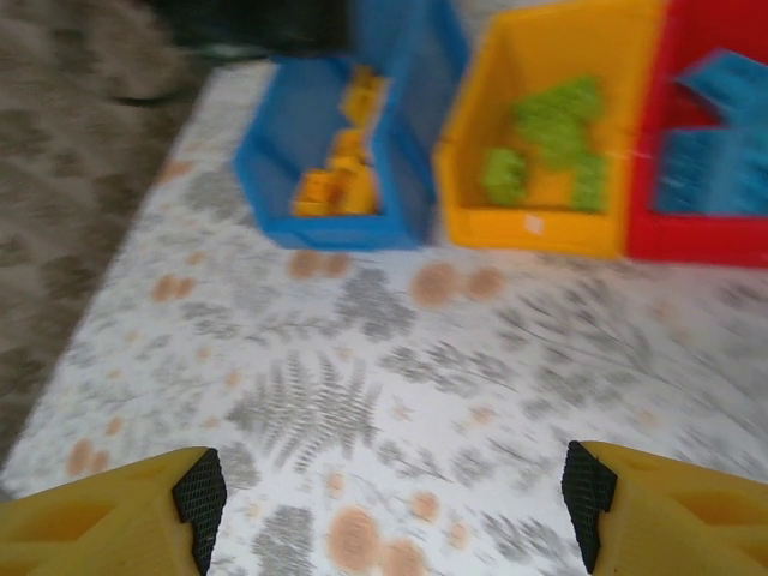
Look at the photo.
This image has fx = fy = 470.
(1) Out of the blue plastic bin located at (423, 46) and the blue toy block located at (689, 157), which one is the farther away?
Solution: blue plastic bin
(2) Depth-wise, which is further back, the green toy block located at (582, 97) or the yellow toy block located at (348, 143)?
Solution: yellow toy block
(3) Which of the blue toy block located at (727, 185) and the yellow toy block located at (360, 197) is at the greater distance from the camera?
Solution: yellow toy block
